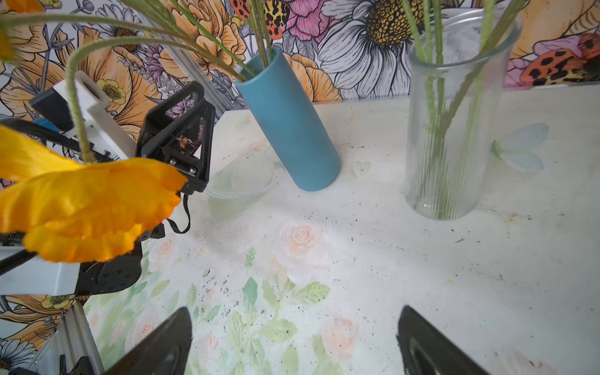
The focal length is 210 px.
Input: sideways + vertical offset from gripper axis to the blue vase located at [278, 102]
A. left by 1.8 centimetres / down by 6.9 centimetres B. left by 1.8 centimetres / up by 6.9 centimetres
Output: B
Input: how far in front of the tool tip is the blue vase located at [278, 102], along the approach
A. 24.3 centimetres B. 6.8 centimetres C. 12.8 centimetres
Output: A
